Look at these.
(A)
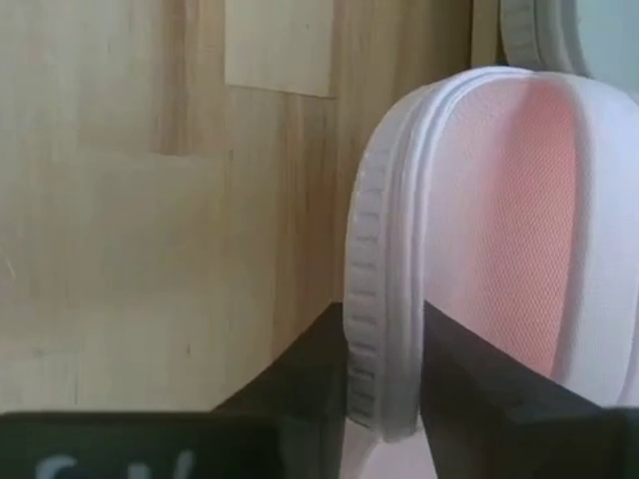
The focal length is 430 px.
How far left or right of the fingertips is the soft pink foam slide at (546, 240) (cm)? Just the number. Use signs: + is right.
4.1

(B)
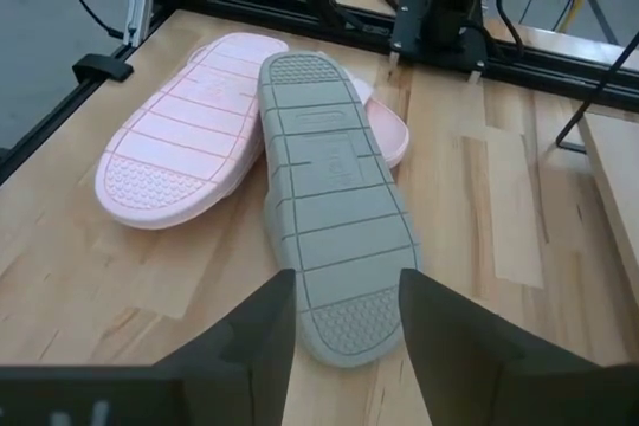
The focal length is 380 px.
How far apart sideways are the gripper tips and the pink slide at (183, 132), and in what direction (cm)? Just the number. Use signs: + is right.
-11.8

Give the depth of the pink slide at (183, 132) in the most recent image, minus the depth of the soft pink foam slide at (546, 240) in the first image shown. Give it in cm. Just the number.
19.9

